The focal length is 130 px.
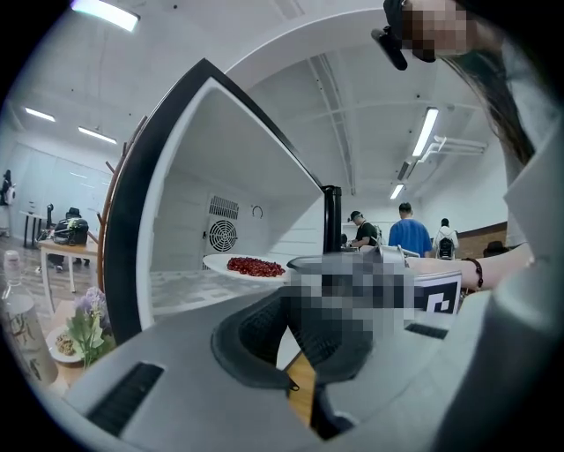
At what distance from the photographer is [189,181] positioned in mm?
253

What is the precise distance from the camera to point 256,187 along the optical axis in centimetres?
34.2

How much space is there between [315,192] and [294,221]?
0.357 feet

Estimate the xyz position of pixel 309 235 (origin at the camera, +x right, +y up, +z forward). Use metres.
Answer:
(0.078, -0.029, 0.383)

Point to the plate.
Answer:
[218,263]

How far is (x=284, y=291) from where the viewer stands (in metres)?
0.10

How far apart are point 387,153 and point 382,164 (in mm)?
517

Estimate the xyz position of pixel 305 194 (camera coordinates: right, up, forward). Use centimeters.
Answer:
(6.4, 8.8, 37.5)

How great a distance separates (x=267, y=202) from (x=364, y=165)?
4068 millimetres

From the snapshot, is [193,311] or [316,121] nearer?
[193,311]

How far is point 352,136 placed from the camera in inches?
94.00

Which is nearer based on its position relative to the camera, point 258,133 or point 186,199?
point 258,133

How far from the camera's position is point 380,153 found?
2684 millimetres

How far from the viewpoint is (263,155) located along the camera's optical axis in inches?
8.51

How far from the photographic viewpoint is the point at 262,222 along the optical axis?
0.45 m

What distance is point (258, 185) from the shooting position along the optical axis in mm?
332

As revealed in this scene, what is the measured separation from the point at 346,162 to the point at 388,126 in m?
1.45
